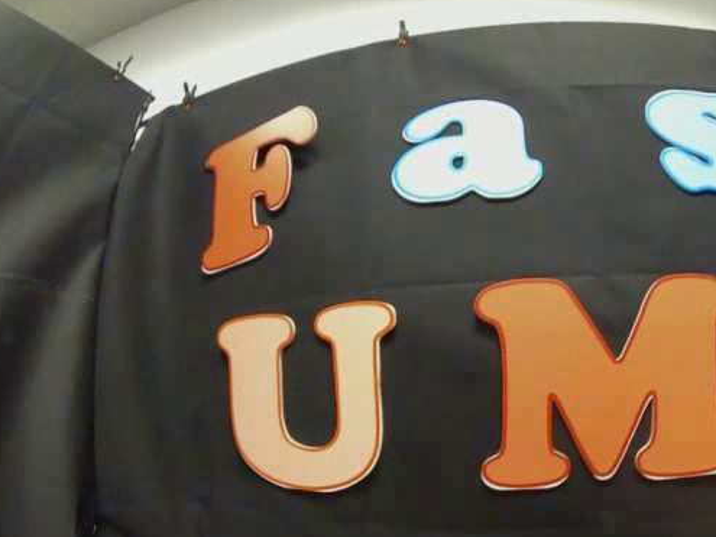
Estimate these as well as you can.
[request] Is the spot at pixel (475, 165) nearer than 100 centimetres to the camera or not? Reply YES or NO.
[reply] YES
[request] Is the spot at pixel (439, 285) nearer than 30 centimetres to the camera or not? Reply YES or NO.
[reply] NO
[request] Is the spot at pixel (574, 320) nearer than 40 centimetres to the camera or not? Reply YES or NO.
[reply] NO
